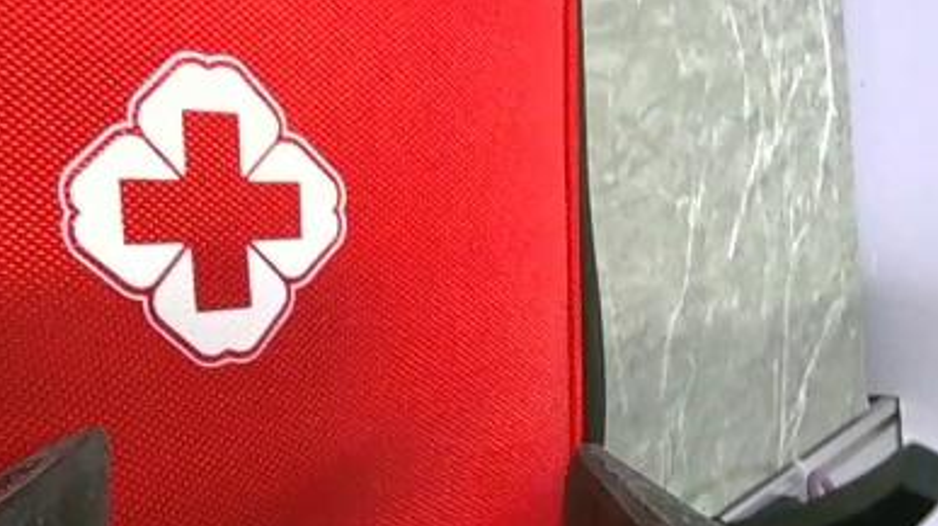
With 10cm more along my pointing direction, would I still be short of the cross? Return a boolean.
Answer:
false
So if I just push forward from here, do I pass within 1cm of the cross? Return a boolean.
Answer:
false
